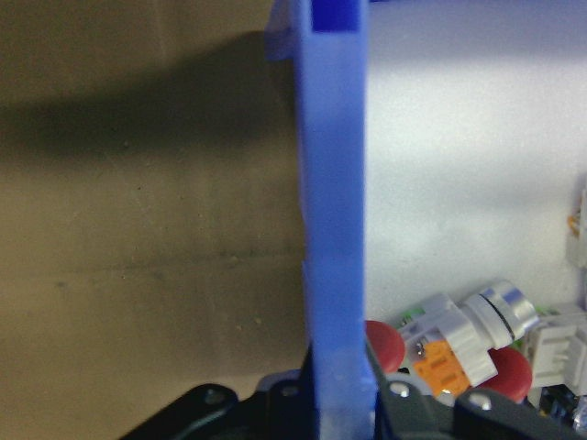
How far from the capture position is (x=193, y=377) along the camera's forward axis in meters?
0.12

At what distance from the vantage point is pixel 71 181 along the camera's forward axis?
0.23 metres

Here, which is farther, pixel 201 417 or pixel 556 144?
pixel 556 144

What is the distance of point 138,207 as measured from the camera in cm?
23.8

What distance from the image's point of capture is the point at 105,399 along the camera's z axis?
28.4 cm

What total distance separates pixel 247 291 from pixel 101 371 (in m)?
0.11

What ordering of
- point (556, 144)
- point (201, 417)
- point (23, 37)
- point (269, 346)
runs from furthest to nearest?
point (269, 346)
point (556, 144)
point (23, 37)
point (201, 417)

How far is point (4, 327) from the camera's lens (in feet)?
0.84

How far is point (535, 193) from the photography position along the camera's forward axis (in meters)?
0.25

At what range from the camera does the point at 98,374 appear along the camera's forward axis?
276 mm

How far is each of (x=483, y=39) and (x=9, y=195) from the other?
0.863ft

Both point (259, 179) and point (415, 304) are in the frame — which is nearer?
point (259, 179)

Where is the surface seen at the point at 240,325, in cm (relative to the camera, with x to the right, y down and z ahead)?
(-3.6, 6.8, 27.4)

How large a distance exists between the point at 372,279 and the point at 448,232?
5.3cm

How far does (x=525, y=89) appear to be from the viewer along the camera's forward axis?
0.23 m

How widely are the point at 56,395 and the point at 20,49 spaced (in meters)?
0.21

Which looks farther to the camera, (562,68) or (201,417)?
(562,68)

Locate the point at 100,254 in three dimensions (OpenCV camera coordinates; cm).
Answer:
(-11.4, 2.0, 24.6)

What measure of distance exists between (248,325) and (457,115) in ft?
0.58

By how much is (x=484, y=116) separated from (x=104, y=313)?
25.0 centimetres

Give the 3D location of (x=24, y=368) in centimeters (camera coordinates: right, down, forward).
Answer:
(-17.3, 9.4, 26.9)

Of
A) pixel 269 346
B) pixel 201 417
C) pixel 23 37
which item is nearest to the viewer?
pixel 201 417

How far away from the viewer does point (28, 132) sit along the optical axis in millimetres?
217
